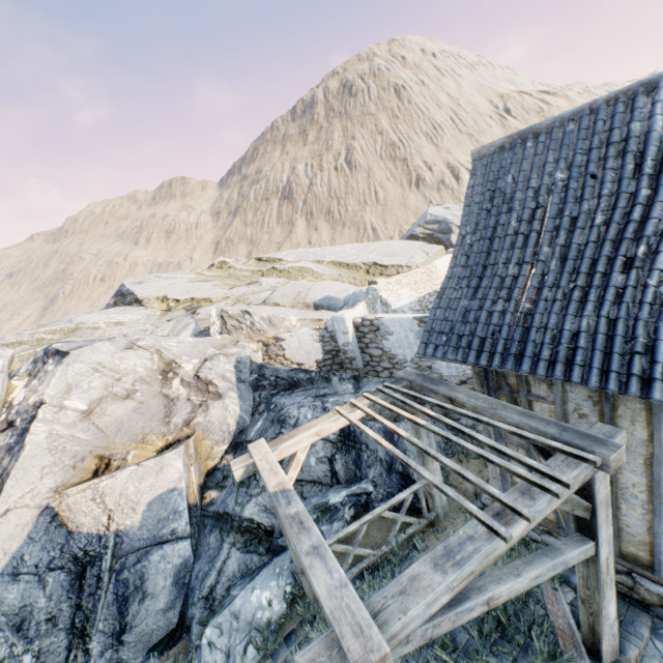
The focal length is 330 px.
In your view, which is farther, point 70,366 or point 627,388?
point 70,366

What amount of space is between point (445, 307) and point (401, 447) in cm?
355

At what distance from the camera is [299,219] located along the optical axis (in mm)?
61344

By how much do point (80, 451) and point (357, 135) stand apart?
241 ft

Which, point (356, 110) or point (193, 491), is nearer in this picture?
point (193, 491)

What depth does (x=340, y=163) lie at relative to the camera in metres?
63.9

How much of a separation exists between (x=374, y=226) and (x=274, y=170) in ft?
118

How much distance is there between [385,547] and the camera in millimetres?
6031

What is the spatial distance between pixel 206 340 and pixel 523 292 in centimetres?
952

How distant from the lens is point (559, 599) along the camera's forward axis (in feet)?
15.4

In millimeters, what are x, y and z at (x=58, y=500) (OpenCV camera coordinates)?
(-5413, 3359, 6574)

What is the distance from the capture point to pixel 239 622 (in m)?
5.31

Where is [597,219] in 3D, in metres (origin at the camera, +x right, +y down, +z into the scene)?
(3.36, -1.42, 4.19)

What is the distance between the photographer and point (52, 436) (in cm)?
721

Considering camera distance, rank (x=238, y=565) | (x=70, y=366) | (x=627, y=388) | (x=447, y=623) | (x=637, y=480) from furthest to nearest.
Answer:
1. (x=70, y=366)
2. (x=238, y=565)
3. (x=637, y=480)
4. (x=627, y=388)
5. (x=447, y=623)

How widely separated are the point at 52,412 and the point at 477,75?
315ft

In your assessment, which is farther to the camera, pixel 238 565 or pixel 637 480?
pixel 238 565

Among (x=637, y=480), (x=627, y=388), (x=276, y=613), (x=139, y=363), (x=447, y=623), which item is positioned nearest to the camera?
(x=447, y=623)

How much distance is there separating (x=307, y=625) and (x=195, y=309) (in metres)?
15.0

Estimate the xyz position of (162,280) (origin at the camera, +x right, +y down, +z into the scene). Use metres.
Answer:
(-9.97, -3.02, 19.52)

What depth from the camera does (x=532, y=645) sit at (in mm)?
4316

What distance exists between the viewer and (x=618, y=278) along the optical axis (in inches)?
151

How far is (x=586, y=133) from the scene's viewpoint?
182 inches
